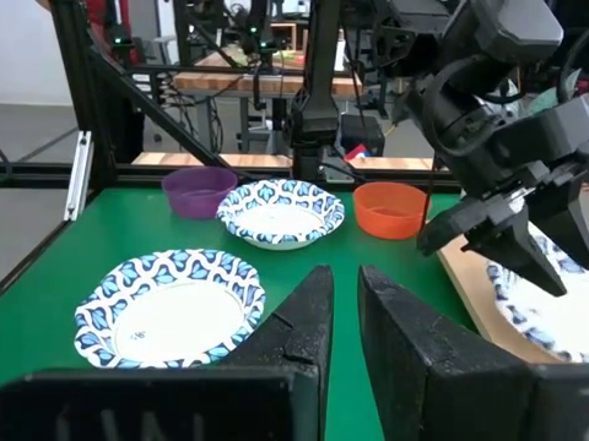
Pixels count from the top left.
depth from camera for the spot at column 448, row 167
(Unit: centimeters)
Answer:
Approx. 33.4 cm
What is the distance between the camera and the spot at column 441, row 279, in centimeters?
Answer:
Approx. 50.6 cm
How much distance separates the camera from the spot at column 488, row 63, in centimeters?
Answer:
Approx. 28.0 cm
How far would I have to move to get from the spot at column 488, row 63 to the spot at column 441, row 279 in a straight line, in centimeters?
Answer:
Approx. 30.0 cm
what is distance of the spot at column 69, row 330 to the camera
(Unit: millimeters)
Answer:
Approx. 428 mm
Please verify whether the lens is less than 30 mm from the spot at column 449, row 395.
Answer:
No
